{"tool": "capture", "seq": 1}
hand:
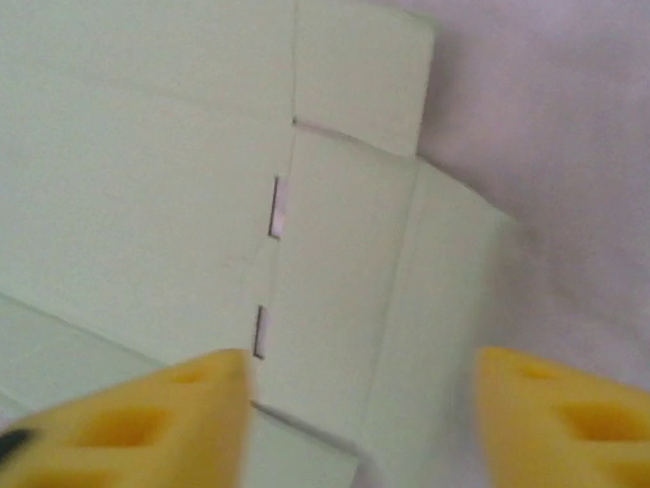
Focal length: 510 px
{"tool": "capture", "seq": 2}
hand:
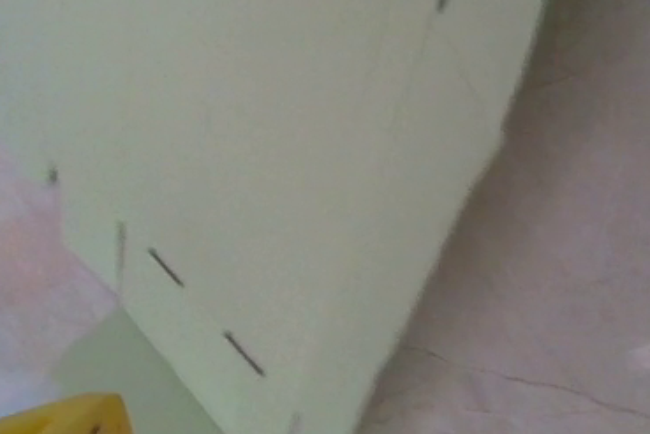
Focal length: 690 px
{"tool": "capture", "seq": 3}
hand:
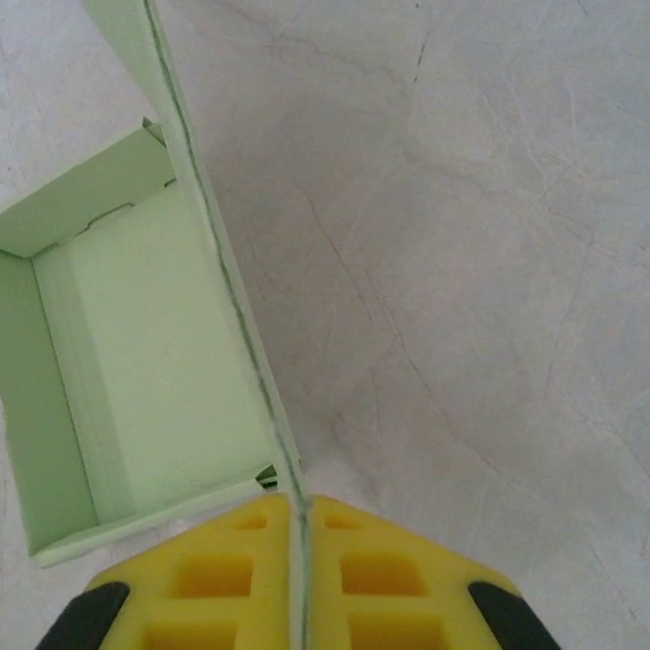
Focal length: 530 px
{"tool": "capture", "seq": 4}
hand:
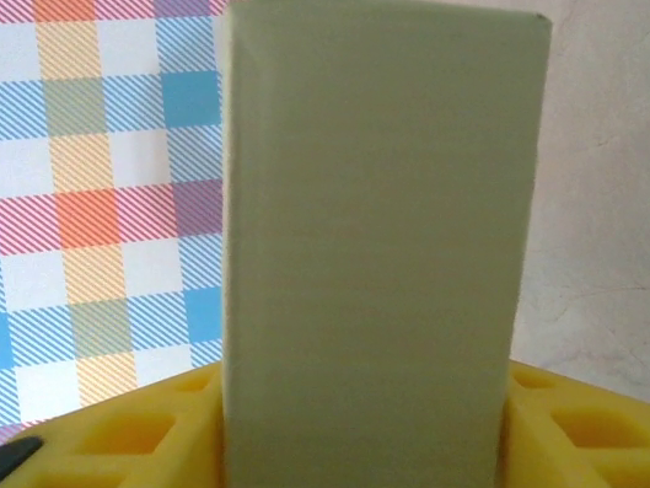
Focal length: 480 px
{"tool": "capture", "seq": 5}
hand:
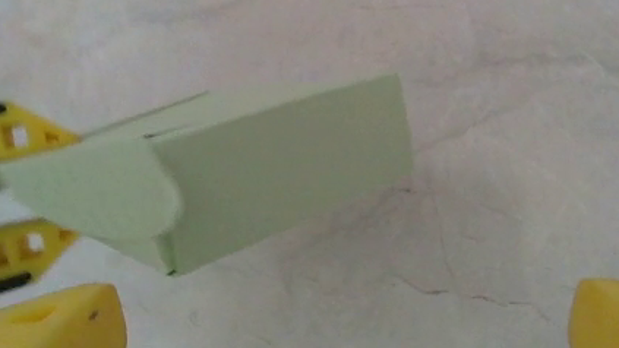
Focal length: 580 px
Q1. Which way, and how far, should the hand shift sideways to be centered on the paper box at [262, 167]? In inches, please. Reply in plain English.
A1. Lining my fingers up with the paper box at [262, 167] takes a sideways move of 1.0 in left.

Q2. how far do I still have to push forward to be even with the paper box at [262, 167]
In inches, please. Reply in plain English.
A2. Along the gripper's pointing direction, the paper box at [262, 167] lies ahead of the fingertips by 3.3 in.

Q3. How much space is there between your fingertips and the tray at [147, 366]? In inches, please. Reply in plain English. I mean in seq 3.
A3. The straight-line distance between the gripper tips and the tray at [147, 366] is 6.5 in.

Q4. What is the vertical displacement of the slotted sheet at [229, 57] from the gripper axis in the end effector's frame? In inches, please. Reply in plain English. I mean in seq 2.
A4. On the wrist cam picture, the slotted sheet at [229, 57] is away from where the fingers aim, vertically, by 0.7 in up.

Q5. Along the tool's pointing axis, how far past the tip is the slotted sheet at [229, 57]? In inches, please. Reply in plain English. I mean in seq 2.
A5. Depth-wise, along the approach, the slotted sheet at [229, 57] lies in front of the fingers by 4.3 in.

